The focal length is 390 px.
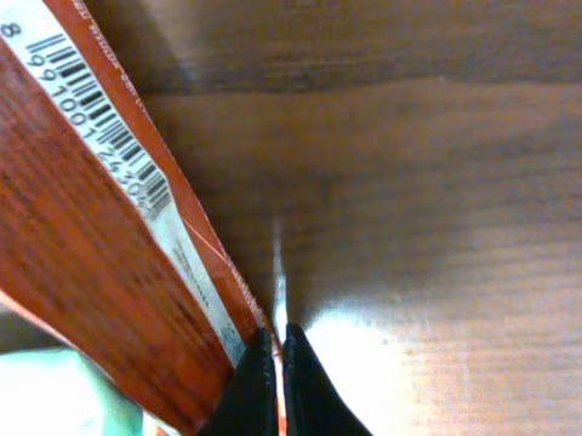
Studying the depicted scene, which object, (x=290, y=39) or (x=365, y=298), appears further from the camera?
(x=365, y=298)

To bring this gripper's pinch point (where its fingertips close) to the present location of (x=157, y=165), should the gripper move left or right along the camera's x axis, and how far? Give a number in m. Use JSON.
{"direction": "left", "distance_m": 0.019}

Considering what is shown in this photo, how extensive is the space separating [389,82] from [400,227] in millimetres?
31

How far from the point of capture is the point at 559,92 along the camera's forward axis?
7.6 cm

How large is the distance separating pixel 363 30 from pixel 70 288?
0.071 meters

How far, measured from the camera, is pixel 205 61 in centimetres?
7.3

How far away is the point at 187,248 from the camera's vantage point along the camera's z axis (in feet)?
0.256

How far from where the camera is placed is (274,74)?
0.244ft

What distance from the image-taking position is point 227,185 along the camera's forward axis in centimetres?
8.4

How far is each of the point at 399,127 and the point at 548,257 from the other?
46 mm

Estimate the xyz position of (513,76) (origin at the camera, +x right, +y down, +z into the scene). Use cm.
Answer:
(4.1, -2.6, 7.5)

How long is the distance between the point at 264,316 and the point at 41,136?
0.204 feet

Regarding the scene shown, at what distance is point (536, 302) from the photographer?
3.76 inches

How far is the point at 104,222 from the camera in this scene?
0.069m

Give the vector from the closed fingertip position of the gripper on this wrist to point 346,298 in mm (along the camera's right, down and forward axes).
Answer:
(19, -15, 1)

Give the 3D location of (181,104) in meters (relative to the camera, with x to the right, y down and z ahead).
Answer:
(-0.022, -0.022, 0.077)

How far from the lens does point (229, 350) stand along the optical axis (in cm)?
8.7

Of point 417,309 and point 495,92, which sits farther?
point 417,309

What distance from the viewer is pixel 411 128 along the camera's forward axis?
0.079 metres

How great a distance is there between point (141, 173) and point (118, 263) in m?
0.018

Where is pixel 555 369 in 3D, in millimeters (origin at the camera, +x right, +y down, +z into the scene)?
(68, 39, 104)

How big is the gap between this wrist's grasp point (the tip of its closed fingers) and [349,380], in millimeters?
26

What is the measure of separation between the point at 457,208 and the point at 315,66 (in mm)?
43
